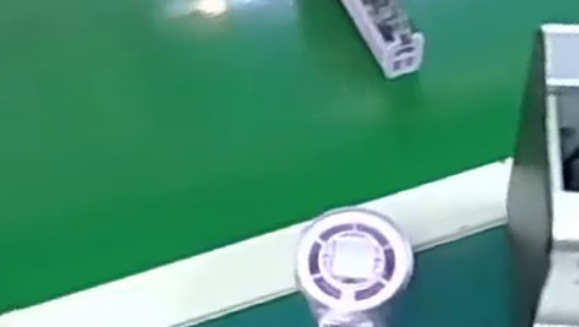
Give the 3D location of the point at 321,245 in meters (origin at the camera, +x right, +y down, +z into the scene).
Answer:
(0.016, 0.041, 0.505)

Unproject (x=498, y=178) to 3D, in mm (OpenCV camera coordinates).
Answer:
(121, 9, 578)

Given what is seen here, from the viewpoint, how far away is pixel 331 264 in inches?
19.62

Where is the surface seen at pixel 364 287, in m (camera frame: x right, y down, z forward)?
(0.037, 0.060, 0.492)

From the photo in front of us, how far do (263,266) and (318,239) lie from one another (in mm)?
72

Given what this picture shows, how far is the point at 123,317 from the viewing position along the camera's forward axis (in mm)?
551

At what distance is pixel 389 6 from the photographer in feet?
2.166

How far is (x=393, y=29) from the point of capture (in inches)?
25.72

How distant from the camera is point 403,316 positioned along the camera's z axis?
1.876 feet

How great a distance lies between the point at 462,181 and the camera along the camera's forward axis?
1.928ft

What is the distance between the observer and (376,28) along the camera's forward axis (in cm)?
65.5

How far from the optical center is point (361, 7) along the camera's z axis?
0.665 metres

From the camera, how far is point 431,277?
56.8cm
